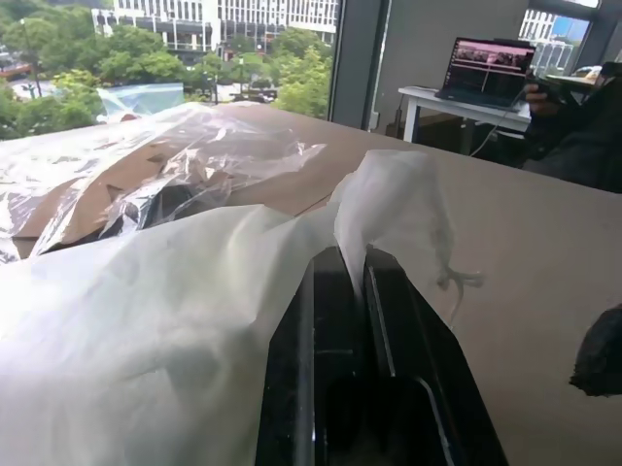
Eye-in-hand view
The picture puts the point at 464,362 at a depth of 6 centimeters.
The distance from the camera to the point at 251,192 is 38 centimeters.
Subtracting the depth of the point at 239,356 from that of the point at 170,189 gives 23 centimeters.
